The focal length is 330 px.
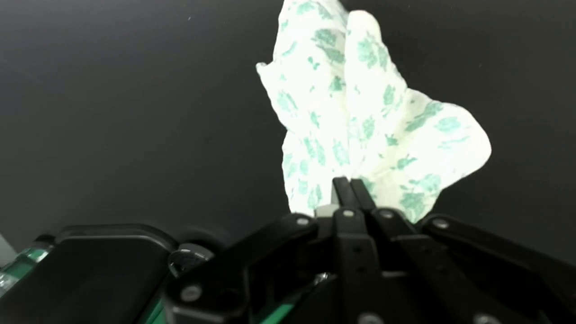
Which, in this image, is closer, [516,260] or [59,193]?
[516,260]

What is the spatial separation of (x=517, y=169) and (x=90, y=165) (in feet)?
1.912

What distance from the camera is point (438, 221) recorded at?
0.400 ft

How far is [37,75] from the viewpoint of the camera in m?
0.442

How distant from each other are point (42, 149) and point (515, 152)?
0.652 meters

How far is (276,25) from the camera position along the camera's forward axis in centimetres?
33.8

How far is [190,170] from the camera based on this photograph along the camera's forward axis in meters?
0.472

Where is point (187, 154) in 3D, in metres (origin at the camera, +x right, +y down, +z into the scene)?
(-0.142, -0.012, 0.458)

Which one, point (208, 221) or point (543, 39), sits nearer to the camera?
point (543, 39)

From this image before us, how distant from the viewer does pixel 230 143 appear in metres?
0.432

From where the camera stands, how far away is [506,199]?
0.393 metres

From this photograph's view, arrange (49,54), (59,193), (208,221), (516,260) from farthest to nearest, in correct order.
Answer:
1. (59,193)
2. (208,221)
3. (49,54)
4. (516,260)

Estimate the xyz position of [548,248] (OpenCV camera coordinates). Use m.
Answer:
(0.327, 0.107, 0.419)

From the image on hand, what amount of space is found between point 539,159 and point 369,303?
1.258 feet

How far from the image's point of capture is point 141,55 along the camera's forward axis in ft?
1.281

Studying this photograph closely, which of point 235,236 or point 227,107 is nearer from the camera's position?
point 227,107

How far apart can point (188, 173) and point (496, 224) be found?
1.365 ft

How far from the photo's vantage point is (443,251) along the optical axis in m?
0.098

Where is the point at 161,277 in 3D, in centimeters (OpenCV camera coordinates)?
(-20.8, 18.4, 53.4)

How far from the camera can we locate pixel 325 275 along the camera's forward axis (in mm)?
127

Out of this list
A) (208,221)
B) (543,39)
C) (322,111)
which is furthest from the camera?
(208,221)

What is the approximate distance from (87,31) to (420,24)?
37.0 cm

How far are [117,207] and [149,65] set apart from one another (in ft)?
0.913
